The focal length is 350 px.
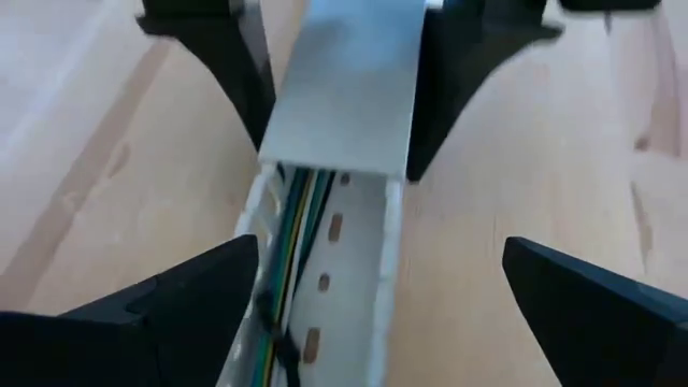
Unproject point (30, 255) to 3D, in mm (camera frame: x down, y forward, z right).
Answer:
(25, 147, -136)

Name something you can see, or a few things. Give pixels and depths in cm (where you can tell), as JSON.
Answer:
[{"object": "flat white cover", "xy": [344, 86], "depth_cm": 12.8}, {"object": "cables", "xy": [297, 210]}]

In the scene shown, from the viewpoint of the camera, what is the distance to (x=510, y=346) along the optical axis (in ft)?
0.475

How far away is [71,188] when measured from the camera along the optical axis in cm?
16.1

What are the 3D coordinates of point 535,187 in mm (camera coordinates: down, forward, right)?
(-5, 177, 97)

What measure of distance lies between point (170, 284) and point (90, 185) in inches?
4.95

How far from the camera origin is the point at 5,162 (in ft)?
0.539

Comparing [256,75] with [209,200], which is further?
[209,200]

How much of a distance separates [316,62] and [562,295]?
0.359 feet

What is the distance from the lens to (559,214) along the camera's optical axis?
0.172 m

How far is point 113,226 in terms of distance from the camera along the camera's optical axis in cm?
15.5

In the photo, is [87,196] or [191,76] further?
[191,76]

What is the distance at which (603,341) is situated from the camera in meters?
0.069

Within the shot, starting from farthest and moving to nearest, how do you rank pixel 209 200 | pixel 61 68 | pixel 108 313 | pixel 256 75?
1. pixel 61 68
2. pixel 209 200
3. pixel 256 75
4. pixel 108 313

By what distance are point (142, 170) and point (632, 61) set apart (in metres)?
0.295

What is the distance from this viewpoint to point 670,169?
18.7 centimetres

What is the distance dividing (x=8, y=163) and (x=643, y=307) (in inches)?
9.45

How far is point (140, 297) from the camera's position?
6.7 centimetres
